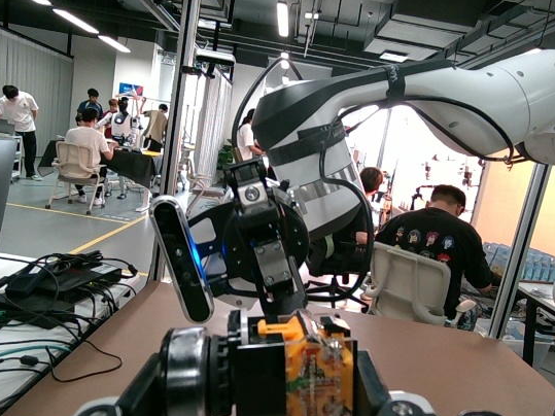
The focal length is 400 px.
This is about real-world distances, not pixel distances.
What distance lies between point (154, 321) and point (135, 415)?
1.008 metres

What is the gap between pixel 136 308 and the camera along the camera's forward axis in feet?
3.671

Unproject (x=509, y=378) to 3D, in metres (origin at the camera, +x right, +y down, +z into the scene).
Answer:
(0.645, 0.475, 1.076)

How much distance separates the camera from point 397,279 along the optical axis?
2.049m

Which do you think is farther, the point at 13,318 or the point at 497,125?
the point at 13,318

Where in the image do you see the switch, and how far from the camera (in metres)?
(300,372), 0.131 metres

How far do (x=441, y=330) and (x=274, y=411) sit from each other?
1.387m

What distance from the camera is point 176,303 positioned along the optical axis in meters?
1.193

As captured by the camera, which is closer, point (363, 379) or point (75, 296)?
point (363, 379)

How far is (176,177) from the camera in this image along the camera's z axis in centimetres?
124.0

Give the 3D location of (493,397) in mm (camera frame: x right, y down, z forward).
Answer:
(540, 474, 964)

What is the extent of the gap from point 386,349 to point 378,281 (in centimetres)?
101.2

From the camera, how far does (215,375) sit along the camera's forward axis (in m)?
0.130

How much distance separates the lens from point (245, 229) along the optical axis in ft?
1.094

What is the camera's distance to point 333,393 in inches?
5.23

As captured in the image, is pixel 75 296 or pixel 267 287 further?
pixel 75 296

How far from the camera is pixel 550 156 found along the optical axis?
50.0 cm

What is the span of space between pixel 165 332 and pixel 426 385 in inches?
26.45
